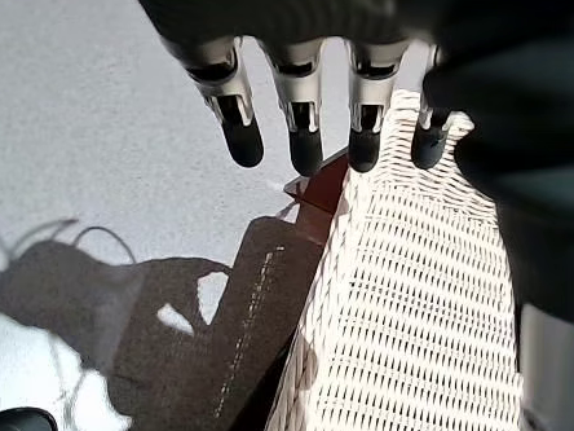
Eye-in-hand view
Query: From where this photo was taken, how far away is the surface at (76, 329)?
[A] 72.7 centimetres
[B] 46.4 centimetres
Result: B
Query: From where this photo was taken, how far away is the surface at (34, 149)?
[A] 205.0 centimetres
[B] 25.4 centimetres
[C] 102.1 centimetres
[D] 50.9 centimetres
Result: D
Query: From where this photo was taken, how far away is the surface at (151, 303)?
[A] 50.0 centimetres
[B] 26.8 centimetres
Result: A
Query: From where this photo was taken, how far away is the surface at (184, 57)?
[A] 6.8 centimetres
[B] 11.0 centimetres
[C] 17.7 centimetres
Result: B
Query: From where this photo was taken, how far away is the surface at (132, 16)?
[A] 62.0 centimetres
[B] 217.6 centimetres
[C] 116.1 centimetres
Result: A
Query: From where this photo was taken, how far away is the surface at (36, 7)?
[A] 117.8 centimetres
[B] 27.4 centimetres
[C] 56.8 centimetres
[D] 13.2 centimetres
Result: C
